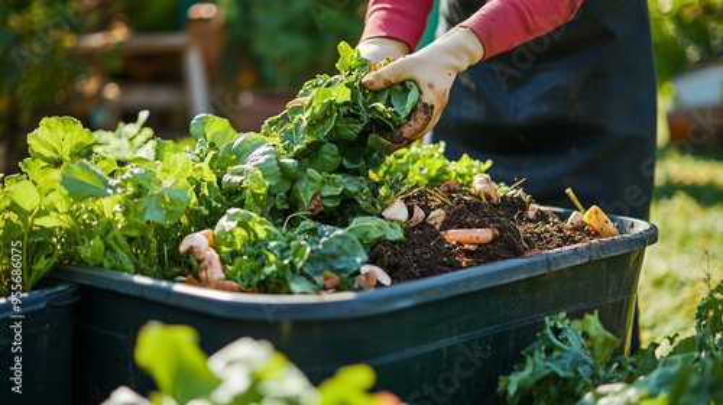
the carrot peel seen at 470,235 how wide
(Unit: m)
0.02
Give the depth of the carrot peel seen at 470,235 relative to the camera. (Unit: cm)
152
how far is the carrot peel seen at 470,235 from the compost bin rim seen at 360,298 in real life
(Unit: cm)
31
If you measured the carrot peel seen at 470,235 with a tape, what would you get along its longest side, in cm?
7
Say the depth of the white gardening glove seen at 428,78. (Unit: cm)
159
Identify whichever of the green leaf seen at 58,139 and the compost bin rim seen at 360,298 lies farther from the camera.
green leaf
